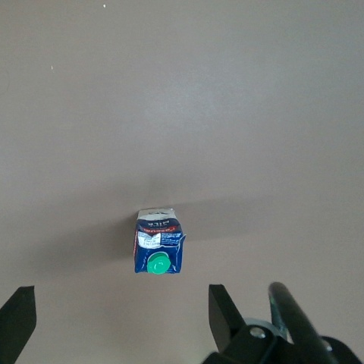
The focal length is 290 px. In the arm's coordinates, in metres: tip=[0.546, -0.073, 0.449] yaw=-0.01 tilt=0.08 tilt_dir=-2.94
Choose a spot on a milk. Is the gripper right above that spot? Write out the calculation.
Milk: pixel (158, 242)
Going straight down, the gripper lands at: (150, 183)
Gap right in the image ≈ 0.018 m
Gap up in the image ≈ -0.058 m
Image right, in the arm's axes = (cos(yaw), sin(yaw)) = (cos(-0.01), sin(-0.01)) = (1.000, -0.010)
Image up, in the arm's axes = (-sin(yaw), cos(yaw)) = (0.010, 1.000)
Move = gap right × image right + gap up × image up = 0.018 × (1.000, -0.010) + (-0.058) × (0.010, 1.000) = (0.017, -0.058) m
Goal = tip + move = (0.546, -0.073) + (0.017, -0.058) = (0.563, -0.131) m
Distance to move = √(0.017² + (-0.058)²) = 0.060 m
Lined up (within 0.02 m)? 0.060 ≥ 0.02, so no
